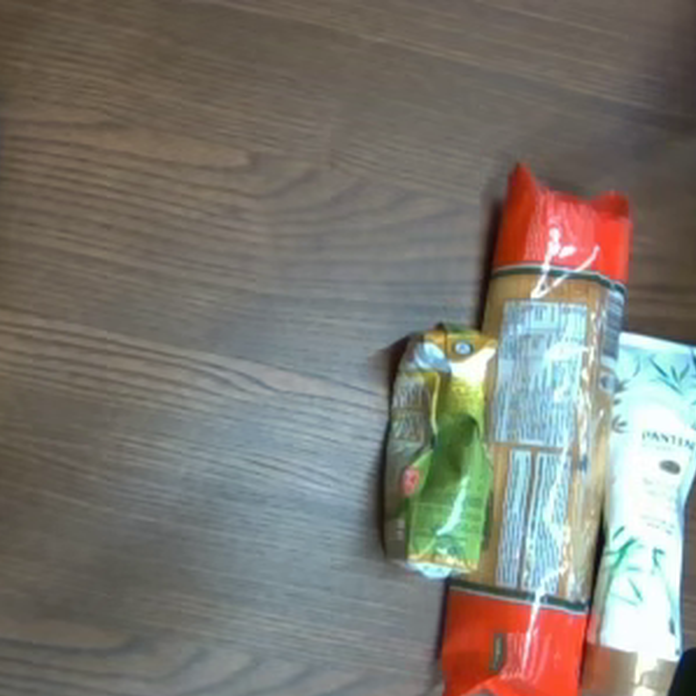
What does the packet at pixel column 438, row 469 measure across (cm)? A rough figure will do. 5 cm
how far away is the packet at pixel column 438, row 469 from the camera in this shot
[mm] 389 mm
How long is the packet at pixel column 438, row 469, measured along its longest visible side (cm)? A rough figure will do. 13 cm
